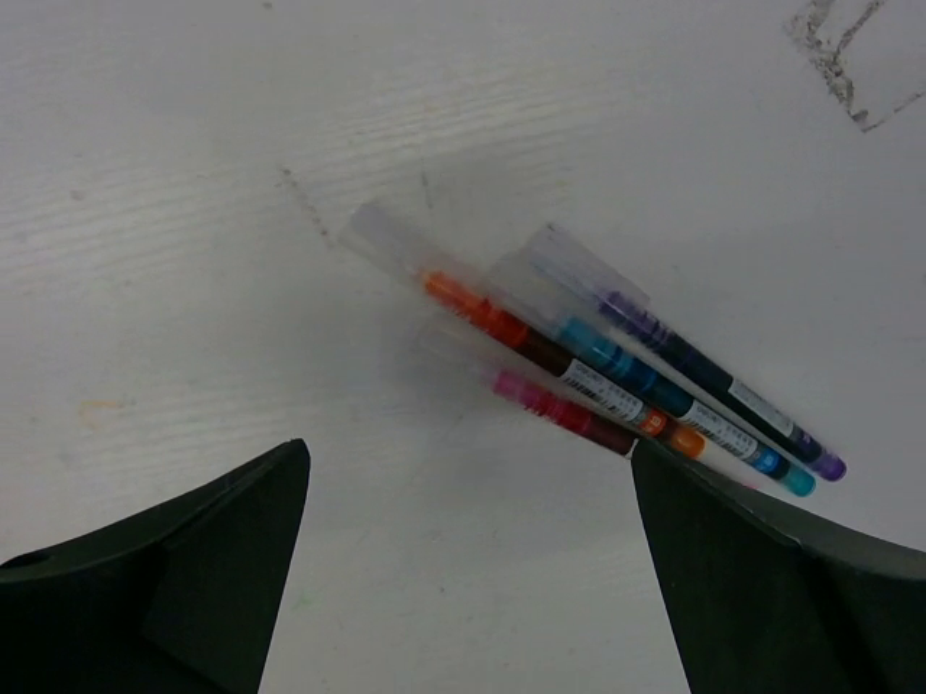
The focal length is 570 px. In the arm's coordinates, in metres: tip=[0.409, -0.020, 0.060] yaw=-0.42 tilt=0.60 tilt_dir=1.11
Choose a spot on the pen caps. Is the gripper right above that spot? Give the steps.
Pen caps: at (388, 234)
Going straight down, the gripper lands at: (466, 370)
Offset right in the picture ≈ -0.024 m
Offset up in the picture ≈ 0.045 m
Picture right, in the arm's axes = (cos(yaw), sin(yaw)) = (cos(-0.42), sin(-0.42)) = (0.913, -0.408)
Picture up, in the arm's axes = (-sin(yaw), cos(yaw)) = (0.408, 0.913)
Move = offset right · picture right + offset up · picture up = -0.024 · (0.913, -0.408) + 0.045 · (0.408, 0.913) = (-0.004, 0.051) m
Goal = tip + move = (0.409, -0.020) + (-0.004, 0.051) = (0.405, 0.031) m
Distance to move = √((-0.004)² + 0.051²) = 0.051 m
Lined up (within 0.02 m)? 0.051 ≥ 0.02, so no
